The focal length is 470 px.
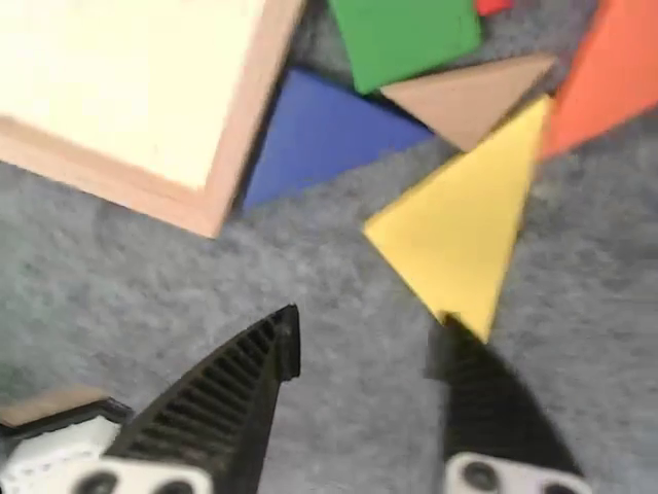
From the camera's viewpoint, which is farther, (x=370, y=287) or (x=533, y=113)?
(x=370, y=287)

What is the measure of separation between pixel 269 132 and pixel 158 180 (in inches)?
1.62

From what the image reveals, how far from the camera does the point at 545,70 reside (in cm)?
13.4

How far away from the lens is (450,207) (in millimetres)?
156

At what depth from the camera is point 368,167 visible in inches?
6.12

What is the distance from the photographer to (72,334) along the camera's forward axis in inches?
7.62

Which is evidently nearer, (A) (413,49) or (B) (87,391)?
(A) (413,49)

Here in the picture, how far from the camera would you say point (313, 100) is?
14.0 cm

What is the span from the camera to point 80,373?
204 millimetres

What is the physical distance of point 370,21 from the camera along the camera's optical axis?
0.13 meters

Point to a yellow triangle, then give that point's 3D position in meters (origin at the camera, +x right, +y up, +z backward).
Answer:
(463, 232), at (0.047, 0.003, -0.160)

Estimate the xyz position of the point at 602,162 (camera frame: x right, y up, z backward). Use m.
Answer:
(0.090, 0.026, -0.152)

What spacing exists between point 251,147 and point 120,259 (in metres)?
0.07

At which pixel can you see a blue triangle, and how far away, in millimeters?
(319, 134), 145 millimeters

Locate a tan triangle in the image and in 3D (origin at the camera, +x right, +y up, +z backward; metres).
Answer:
(467, 93), at (0.041, 0.043, -0.136)

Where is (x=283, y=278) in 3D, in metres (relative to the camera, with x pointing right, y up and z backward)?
(-0.016, -0.014, -0.177)

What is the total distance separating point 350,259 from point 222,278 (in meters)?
0.05

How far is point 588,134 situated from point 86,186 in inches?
6.29

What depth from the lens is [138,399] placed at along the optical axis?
0.689 feet
